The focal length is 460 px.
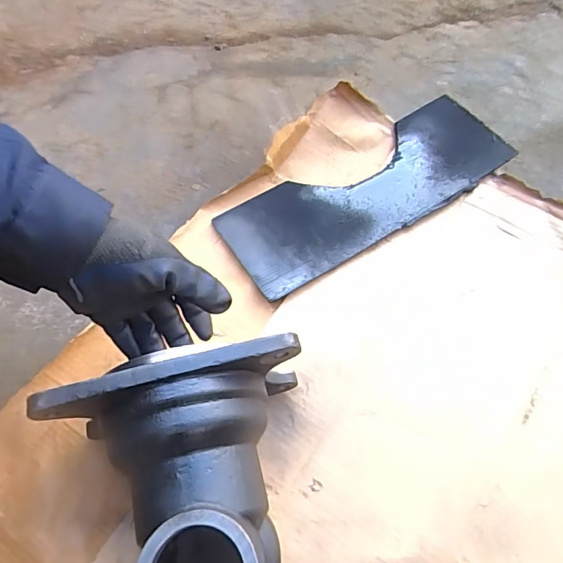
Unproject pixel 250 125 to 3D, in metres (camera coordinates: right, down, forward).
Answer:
(-0.044, -0.224, 0.663)

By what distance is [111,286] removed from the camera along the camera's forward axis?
13.46 inches

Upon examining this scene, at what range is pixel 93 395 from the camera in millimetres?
339

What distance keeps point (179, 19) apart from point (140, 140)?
0.978ft

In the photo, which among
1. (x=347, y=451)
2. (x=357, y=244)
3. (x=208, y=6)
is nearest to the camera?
(x=347, y=451)

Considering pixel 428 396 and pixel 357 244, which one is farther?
pixel 357 244

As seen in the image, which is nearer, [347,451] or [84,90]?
[347,451]

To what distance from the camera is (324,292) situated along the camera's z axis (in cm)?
54.2

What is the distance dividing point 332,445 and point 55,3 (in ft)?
2.877

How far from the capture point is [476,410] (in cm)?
48.7

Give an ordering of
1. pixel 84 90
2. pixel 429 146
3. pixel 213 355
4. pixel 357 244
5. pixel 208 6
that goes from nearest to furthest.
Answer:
pixel 213 355
pixel 357 244
pixel 429 146
pixel 84 90
pixel 208 6

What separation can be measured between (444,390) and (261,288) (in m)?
0.231

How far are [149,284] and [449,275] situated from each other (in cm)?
37.2

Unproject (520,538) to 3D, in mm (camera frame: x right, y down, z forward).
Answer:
(223, 240, 429)

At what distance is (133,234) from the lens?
33.3 centimetres

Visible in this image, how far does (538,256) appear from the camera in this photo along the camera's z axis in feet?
1.868

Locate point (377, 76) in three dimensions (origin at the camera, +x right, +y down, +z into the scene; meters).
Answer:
(0.158, -0.336, 0.753)

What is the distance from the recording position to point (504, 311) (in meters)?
0.541

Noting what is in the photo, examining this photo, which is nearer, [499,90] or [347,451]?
[347,451]

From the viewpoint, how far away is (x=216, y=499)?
1.082 feet

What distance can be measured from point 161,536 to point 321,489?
0.189 metres

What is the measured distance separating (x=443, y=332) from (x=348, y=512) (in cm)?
22.2

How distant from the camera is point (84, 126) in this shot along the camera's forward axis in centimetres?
67.9
